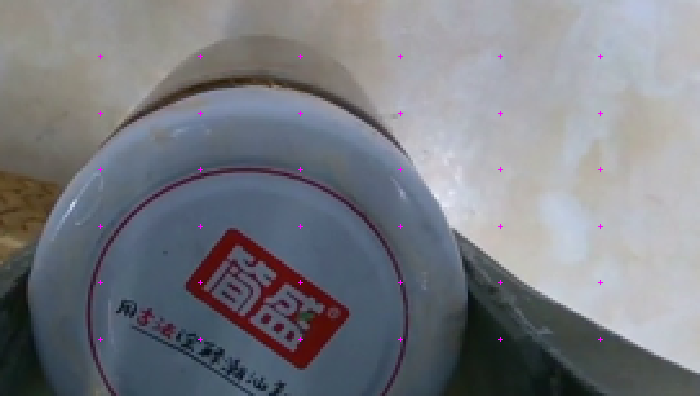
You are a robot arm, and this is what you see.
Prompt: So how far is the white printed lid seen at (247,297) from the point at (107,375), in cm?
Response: 2.3 cm.

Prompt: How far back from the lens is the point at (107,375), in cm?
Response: 10.7 cm.

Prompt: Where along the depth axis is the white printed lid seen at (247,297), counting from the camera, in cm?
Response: 10.5 cm.

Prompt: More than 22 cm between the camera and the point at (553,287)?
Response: Yes.

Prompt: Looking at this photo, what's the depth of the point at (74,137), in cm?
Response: 25.1 cm.

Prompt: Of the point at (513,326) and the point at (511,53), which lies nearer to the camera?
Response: The point at (513,326).

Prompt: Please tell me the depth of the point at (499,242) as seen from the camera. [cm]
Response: 27.0 cm.

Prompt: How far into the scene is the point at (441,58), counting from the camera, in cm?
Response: 25.5 cm.

